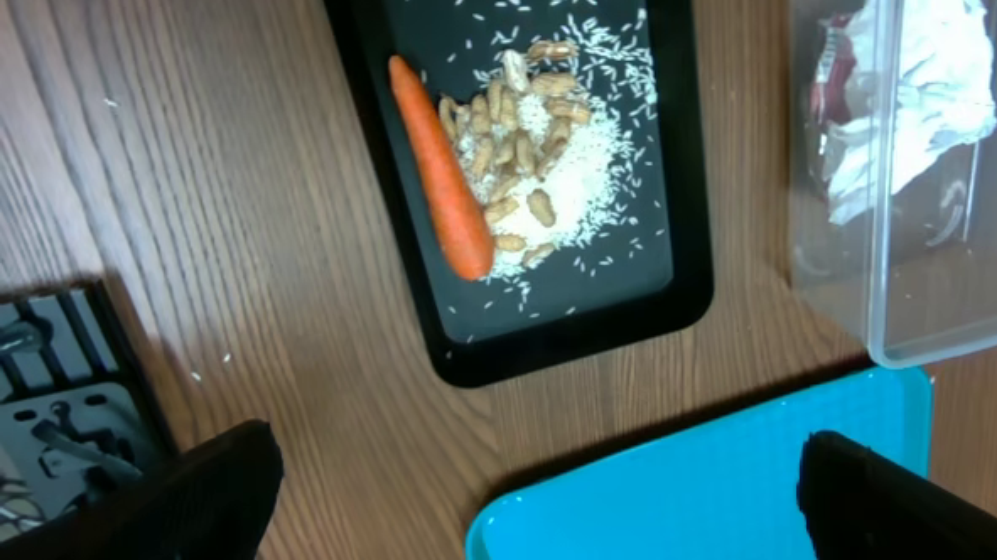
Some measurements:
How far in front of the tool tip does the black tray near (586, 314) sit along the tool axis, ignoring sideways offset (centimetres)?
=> 26.0 cm
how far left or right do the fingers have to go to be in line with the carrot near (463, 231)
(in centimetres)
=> 4.7 cm left
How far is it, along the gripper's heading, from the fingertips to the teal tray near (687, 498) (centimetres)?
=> 25.8 cm
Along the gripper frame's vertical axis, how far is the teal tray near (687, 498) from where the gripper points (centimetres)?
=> 31.7 cm down
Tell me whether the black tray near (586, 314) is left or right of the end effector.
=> right
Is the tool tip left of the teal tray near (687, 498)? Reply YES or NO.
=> YES
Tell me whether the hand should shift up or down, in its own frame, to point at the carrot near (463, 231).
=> down
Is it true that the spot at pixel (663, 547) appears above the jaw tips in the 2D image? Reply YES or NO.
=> NO
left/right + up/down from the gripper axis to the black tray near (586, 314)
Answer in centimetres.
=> 3.1 cm right; 13.4 cm down
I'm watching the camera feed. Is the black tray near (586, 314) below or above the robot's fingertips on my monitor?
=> above
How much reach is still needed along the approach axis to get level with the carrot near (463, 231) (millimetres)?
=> 227 mm
